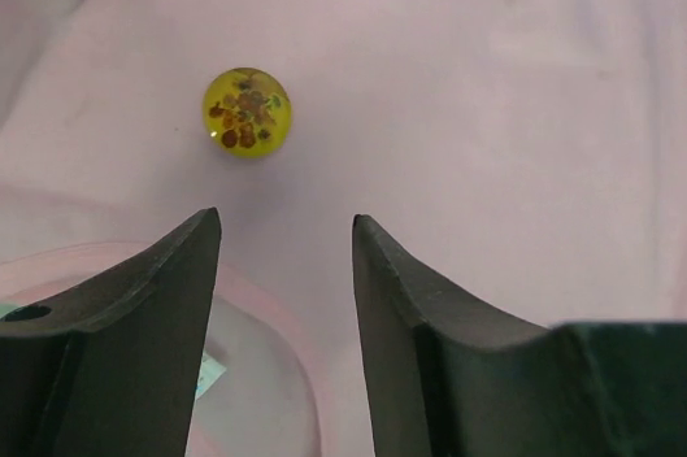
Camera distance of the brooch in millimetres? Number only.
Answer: 236
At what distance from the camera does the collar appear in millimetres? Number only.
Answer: 251
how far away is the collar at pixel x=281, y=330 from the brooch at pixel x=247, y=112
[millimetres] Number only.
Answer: 108
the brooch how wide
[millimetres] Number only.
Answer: 41
